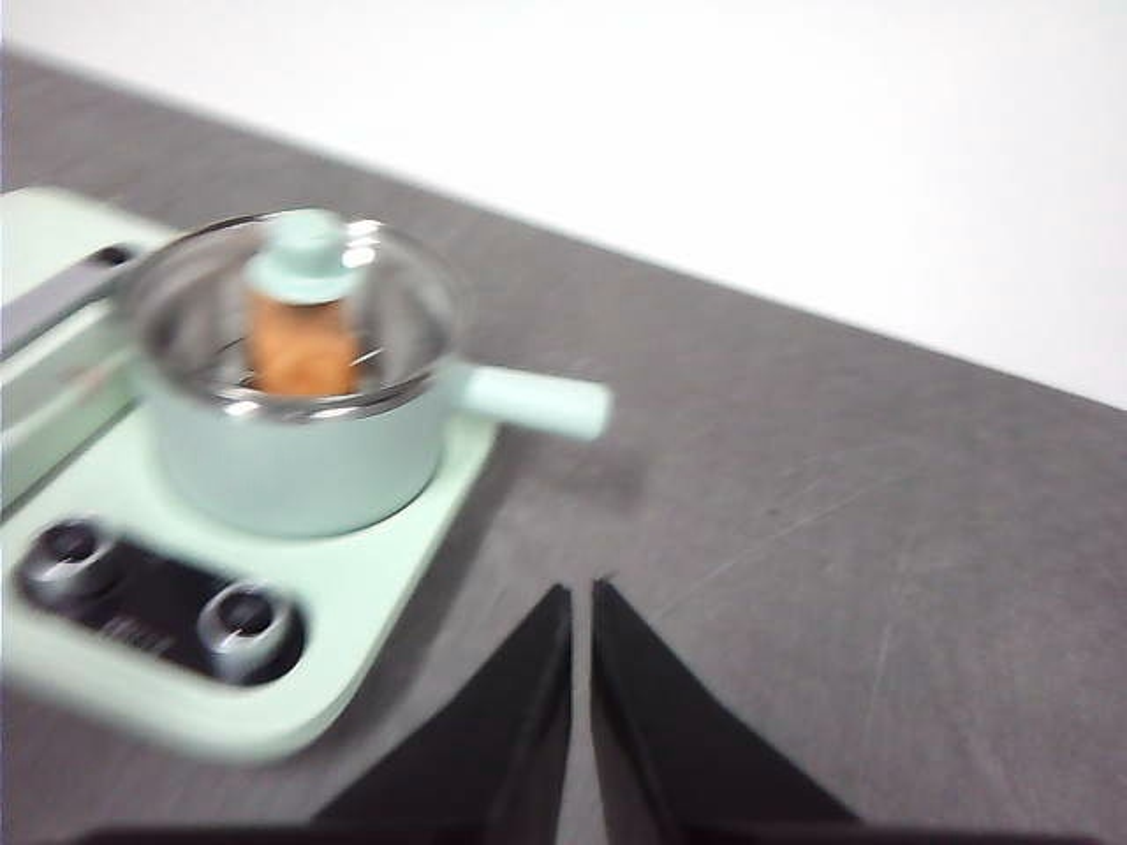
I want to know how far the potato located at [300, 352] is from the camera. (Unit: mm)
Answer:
The depth is 386 mm.
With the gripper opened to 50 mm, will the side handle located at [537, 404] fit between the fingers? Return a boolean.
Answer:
True
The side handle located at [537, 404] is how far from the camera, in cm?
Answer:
Around 42.0 cm.
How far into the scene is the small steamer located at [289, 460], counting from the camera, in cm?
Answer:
Close to 35.8 cm.
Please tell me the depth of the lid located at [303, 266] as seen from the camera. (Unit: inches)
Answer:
The lid located at [303, 266] sits about 14.4 in away.
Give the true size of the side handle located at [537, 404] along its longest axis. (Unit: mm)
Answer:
Approximately 84 mm.
